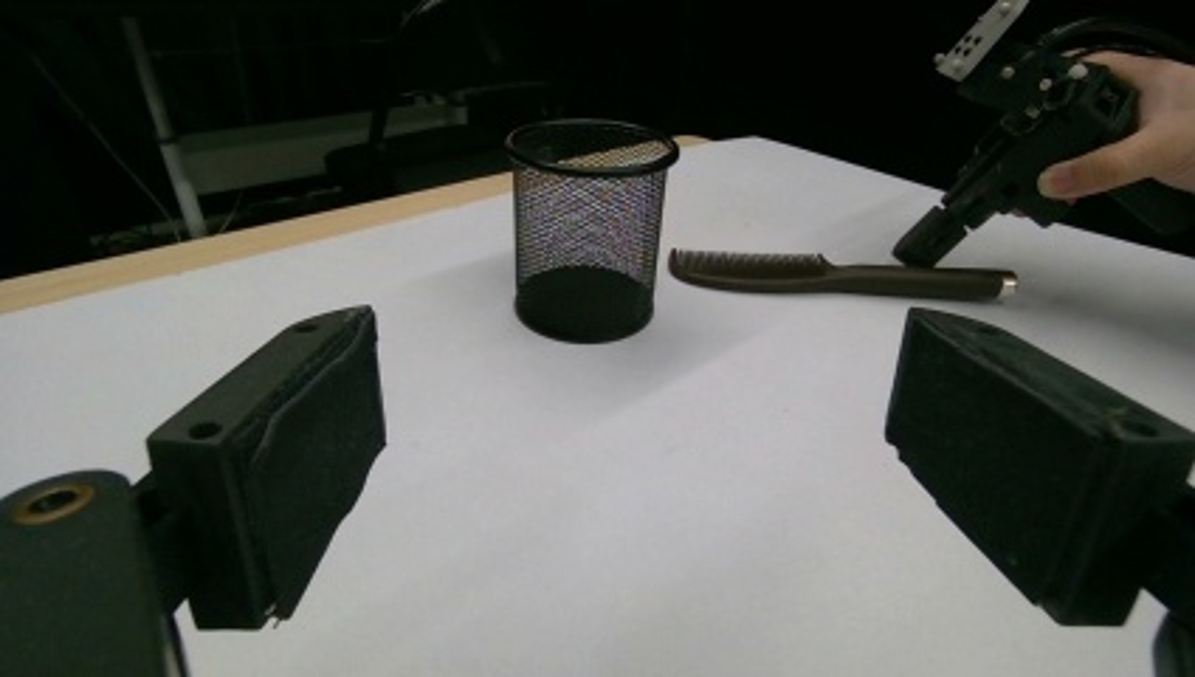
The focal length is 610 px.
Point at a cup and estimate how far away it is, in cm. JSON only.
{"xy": [581, 252], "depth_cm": 30.9}
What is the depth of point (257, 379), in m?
0.074
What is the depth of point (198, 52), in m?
1.607
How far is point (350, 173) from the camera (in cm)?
119.1
